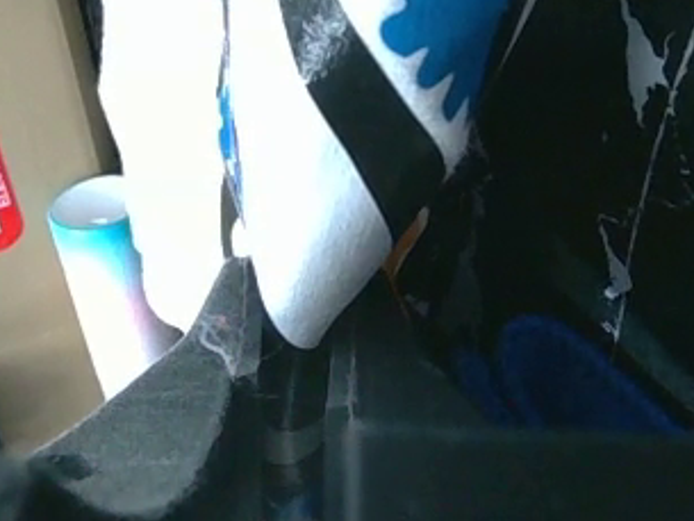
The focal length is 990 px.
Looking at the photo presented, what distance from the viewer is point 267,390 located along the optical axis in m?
0.11

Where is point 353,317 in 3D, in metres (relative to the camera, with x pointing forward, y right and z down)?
(0.117, 0.001, 0.006)

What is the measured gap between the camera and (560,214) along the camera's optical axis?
0.15 metres

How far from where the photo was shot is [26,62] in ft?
1.32

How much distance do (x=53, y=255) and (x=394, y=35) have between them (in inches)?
15.61

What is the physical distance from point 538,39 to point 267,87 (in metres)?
0.05

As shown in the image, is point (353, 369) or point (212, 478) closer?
point (212, 478)

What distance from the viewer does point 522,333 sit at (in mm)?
167

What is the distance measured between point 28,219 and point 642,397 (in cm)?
35.4

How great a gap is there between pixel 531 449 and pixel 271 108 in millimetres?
70

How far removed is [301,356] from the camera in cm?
11.9

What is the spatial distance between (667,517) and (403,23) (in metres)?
0.06

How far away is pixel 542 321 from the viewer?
0.535 feet

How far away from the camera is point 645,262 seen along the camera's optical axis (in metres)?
0.14

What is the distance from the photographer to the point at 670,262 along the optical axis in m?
0.13

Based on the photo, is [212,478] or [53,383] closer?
[212,478]

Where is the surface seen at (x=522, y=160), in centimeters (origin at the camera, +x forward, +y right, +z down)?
(15.3, 2.7, -1.6)

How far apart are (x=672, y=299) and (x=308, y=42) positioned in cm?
6.7

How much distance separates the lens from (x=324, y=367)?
0.386 feet

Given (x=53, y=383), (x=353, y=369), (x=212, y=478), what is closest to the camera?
(x=212, y=478)

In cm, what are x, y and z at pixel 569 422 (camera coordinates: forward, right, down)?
(15.8, 3.5, 2.5)

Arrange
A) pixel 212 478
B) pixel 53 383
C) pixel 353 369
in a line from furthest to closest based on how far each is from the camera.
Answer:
1. pixel 53 383
2. pixel 353 369
3. pixel 212 478
